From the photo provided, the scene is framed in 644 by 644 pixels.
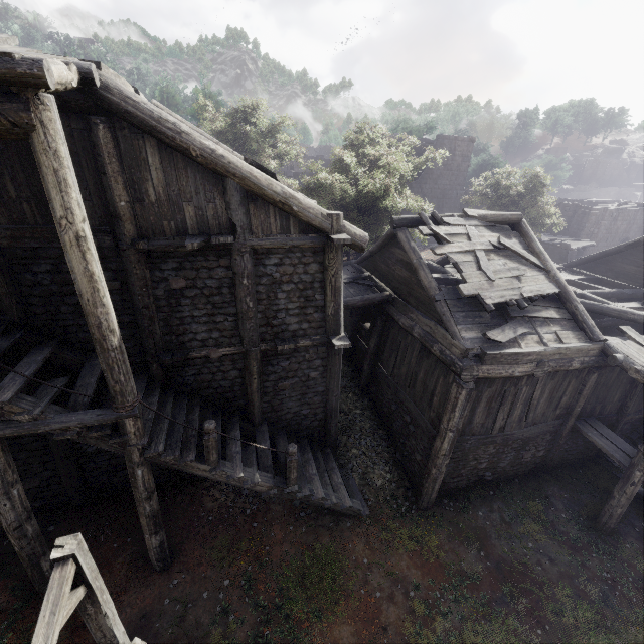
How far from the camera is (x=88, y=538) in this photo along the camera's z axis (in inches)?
344

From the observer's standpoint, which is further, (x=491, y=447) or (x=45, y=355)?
(x=491, y=447)

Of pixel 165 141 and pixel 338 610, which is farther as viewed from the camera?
pixel 338 610

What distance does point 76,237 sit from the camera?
494 centimetres

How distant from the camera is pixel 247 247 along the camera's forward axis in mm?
7785

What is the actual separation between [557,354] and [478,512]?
18.4 feet

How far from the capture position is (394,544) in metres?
9.29

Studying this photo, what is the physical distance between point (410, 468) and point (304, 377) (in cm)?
495

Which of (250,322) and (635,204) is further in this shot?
(635,204)

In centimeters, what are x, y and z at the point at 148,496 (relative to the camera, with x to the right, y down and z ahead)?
(-393, 395, 729)

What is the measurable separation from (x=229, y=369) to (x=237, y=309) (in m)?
1.85

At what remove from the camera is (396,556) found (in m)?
9.12

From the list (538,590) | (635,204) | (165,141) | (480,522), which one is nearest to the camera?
(165,141)

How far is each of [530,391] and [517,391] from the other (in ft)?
1.95

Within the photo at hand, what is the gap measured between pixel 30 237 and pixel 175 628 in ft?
30.1

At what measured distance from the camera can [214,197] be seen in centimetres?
728

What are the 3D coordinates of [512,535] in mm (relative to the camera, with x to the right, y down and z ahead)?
(5839, 6547, 9859)

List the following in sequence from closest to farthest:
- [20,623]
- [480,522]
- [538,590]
[20,623] → [538,590] → [480,522]

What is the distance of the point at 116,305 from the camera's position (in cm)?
758

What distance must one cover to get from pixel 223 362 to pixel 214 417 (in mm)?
1578

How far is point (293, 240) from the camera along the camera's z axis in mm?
8070

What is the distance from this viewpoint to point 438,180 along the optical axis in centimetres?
3041

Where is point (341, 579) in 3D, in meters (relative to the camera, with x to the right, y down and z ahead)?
(0.50, 6.54, 8.19)
